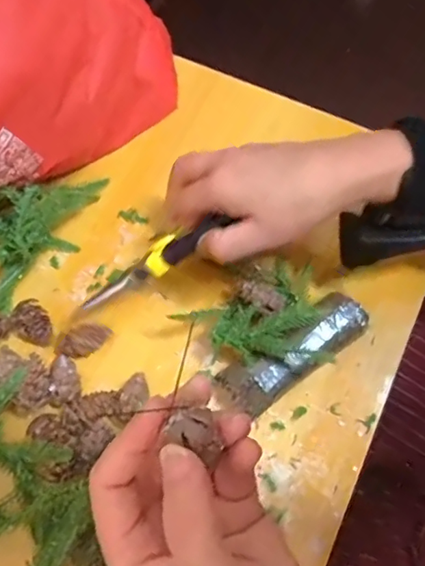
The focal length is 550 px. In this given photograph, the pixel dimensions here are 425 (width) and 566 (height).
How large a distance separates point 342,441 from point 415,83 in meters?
0.554

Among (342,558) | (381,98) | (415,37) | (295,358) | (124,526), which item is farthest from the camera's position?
(381,98)

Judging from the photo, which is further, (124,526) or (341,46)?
(341,46)

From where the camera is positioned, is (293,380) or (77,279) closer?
(293,380)

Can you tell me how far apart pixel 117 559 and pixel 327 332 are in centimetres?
20.9

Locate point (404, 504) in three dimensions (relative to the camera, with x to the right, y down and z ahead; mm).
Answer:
(153, 176, 420)

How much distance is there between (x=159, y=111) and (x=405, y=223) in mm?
229

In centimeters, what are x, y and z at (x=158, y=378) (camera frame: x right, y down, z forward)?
(-3.8, 7.1, 40.1)

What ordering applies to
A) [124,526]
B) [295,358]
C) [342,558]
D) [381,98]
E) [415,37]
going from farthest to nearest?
1. [381,98]
2. [415,37]
3. [342,558]
4. [295,358]
5. [124,526]

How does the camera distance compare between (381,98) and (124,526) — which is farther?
(381,98)

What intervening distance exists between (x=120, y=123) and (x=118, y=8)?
0.081 m

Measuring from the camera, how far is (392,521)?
419mm

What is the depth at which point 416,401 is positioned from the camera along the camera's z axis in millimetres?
433

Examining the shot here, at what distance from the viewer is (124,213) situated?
1.438ft

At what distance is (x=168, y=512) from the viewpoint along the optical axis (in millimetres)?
196

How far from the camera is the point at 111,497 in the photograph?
21.7cm

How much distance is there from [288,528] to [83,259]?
0.796 ft

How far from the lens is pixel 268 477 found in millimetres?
365

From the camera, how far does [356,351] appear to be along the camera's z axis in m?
0.389

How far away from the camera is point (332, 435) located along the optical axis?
1.223ft

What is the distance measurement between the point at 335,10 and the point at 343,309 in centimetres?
47.4

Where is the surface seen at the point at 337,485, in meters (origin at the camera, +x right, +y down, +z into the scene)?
(0.085, 0.137, 0.361)

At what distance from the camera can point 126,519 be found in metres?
0.217
